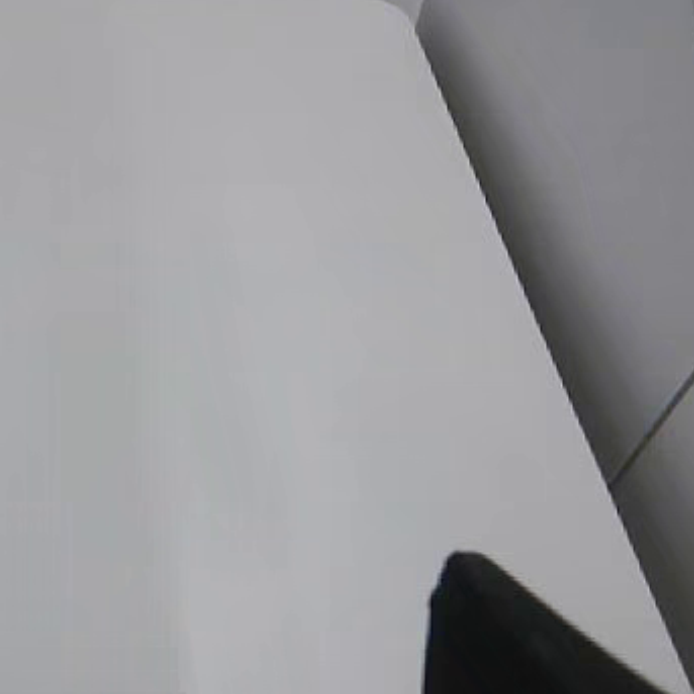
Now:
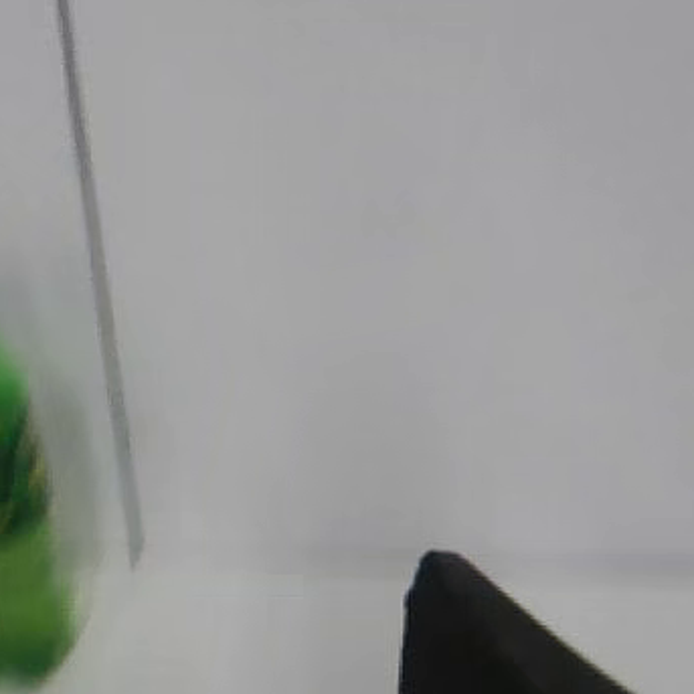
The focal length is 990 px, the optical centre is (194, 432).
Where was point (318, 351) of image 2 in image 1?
out of view
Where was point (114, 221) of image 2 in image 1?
out of view
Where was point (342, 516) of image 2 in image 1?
out of view
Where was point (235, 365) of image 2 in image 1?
out of view
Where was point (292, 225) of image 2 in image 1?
out of view
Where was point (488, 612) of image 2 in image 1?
on the gripper
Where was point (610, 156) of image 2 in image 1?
out of view
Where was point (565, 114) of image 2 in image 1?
out of view
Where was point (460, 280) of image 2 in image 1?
out of view
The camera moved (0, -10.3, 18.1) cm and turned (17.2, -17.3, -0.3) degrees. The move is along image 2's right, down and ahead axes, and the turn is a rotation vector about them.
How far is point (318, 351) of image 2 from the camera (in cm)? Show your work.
In image 1: out of view, so can't triangulate
Estimated depth ≈ 44.2 cm
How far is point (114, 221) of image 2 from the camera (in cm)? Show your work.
In image 1: out of view, so can't triangulate
Estimated depth ≈ 42.9 cm
